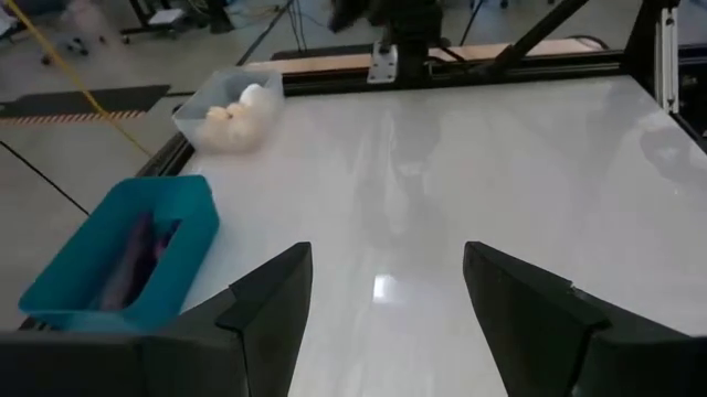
| distance from camera to the spot at column 157, row 191 | 0.452 meters |
| sensor-to-spot at column 601, row 275 distance | 0.341 meters |
| distance from the spot at column 157, row 191 to the spot at column 148, row 34 | 4.345 meters |
| depth reading for the spot at column 671, row 246 | 0.351 meters |
